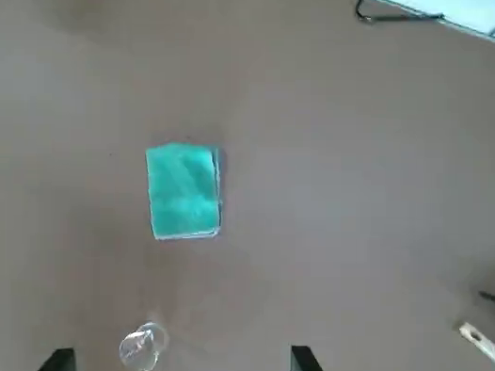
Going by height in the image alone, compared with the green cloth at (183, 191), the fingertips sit lower.
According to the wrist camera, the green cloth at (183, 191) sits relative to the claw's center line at 5 centimetres up.
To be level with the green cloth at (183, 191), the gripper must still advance 43 centimetres.
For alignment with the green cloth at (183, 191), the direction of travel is left.
